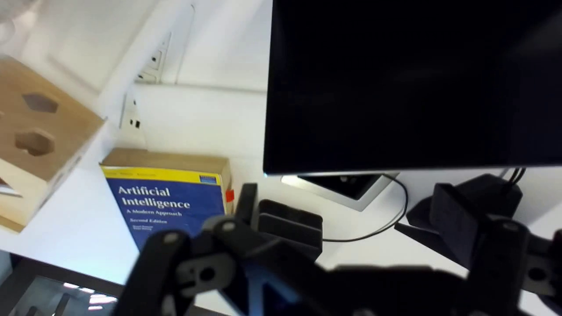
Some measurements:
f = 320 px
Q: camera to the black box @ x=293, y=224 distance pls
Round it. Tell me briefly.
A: 54 centimeters from the camera.
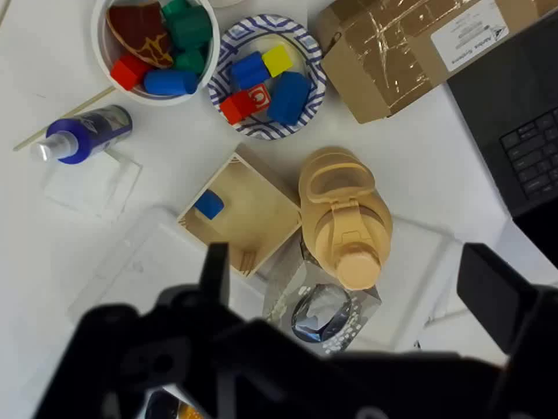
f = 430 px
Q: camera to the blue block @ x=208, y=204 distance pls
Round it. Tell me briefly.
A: 62 centimeters from the camera.
